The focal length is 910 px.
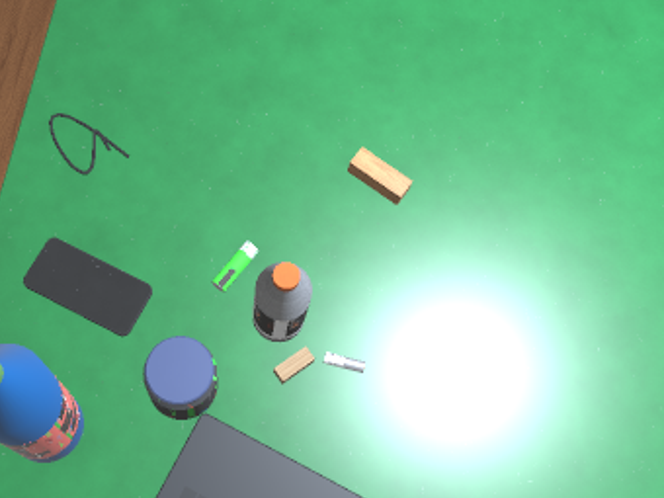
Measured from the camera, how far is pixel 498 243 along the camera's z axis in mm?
1223

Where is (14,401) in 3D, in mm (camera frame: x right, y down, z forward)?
(-293, 141, 829)

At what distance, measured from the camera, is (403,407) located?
1136 mm

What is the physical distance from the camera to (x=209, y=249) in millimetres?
1177

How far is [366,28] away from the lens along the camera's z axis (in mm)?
1314

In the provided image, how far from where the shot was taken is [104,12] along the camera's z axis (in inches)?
50.33

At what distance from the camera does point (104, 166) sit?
1199 mm

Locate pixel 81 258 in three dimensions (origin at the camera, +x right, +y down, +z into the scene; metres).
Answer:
(-0.321, 0.013, 1.145)

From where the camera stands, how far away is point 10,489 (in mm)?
1052

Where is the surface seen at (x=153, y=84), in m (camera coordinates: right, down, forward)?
(-0.250, -0.229, 1.248)

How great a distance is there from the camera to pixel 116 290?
113.7 centimetres

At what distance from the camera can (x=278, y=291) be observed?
101.0cm
